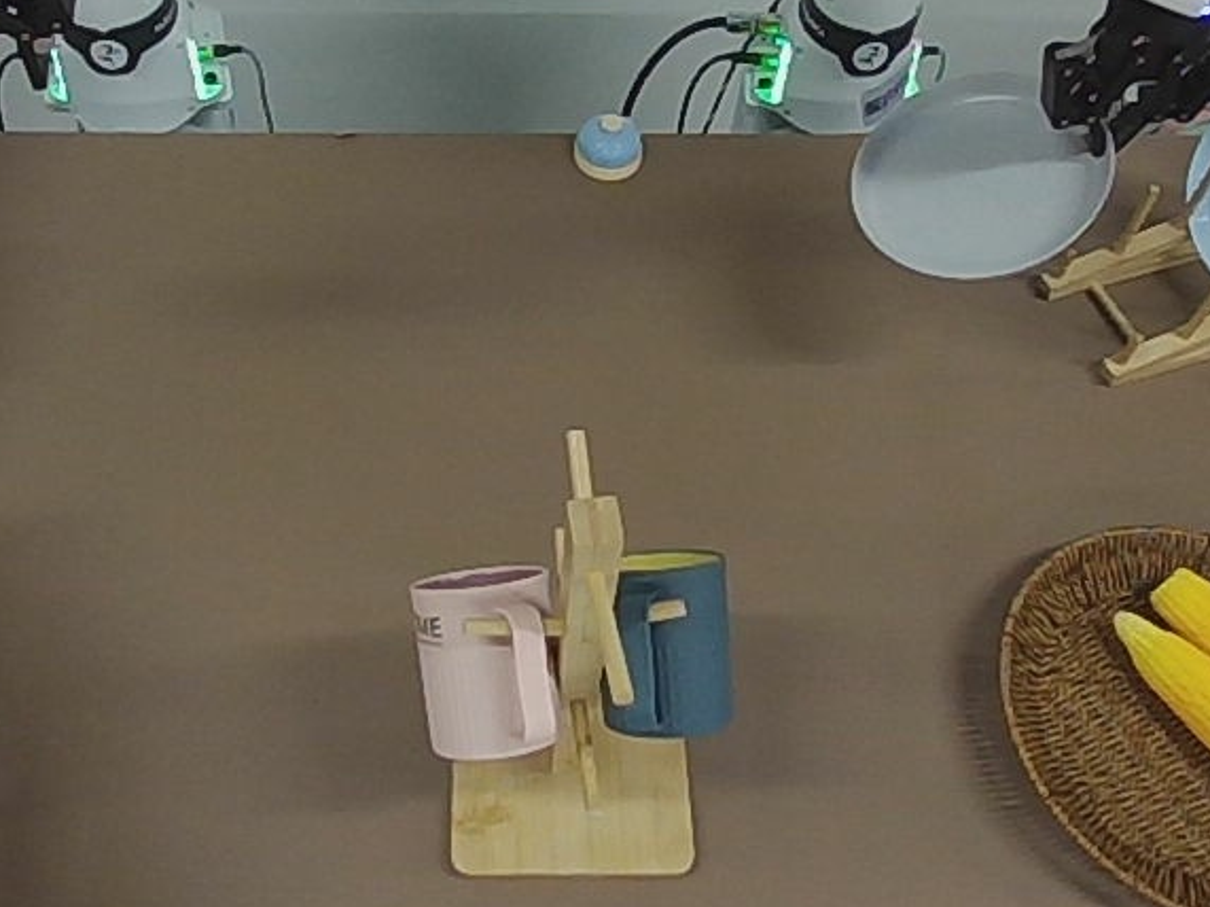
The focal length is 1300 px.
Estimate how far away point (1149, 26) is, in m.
0.833
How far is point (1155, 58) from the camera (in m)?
0.875
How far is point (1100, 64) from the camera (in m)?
0.878
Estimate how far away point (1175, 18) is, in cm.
82.2
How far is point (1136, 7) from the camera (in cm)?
83.2
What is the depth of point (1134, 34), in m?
0.845
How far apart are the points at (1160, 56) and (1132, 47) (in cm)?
2.4
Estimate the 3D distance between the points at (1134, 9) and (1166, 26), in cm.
2.3
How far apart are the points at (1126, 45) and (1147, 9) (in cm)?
4.0
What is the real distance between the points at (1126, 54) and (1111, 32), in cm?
2.2
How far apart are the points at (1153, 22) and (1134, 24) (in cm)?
1.3
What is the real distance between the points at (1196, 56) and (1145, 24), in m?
0.073
